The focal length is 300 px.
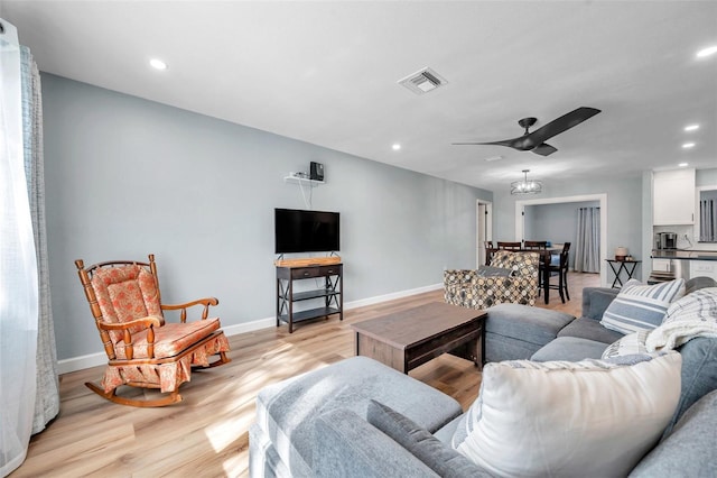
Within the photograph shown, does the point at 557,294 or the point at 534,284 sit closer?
the point at 534,284

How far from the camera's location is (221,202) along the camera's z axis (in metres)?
3.39

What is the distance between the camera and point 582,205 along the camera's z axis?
9250 mm

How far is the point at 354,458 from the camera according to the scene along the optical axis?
69 centimetres

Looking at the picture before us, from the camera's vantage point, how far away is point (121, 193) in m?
2.79

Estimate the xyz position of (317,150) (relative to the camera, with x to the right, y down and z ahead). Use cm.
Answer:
(-58, -125, 427)

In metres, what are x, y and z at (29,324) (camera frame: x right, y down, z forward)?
(-1.83, 0.48, 1.67)

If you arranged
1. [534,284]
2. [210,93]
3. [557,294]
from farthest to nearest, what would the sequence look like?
[557,294] → [534,284] → [210,93]

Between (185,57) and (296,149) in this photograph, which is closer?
(185,57)

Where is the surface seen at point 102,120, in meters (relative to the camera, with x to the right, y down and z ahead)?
(-2.30, -1.06, 2.70)

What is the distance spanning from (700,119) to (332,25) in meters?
4.05

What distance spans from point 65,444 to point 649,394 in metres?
2.67

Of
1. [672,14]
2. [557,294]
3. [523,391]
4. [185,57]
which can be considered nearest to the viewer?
[523,391]

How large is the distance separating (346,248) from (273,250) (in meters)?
1.24

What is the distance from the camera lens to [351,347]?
3.09m

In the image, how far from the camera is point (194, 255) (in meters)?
3.20

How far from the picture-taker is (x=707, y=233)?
5.33 metres

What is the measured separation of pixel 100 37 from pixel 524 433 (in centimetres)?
300

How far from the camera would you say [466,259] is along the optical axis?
288 inches

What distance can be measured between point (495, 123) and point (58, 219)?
14.1 ft

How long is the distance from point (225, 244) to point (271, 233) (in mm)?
579

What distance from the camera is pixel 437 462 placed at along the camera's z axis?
26.0 inches

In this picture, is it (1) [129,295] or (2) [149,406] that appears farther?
(1) [129,295]
